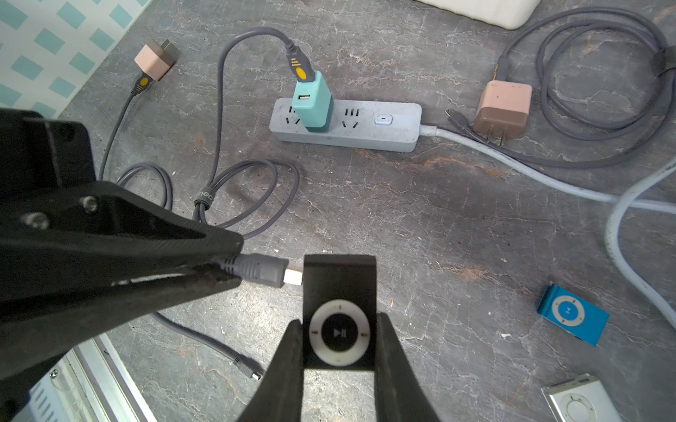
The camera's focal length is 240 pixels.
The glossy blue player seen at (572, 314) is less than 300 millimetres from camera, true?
Yep
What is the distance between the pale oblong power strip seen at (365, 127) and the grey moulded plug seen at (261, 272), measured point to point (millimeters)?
205 millimetres
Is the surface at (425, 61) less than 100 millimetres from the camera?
Nope
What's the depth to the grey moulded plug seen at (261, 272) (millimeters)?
94 millimetres
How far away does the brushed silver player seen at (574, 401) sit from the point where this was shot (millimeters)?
185 millimetres
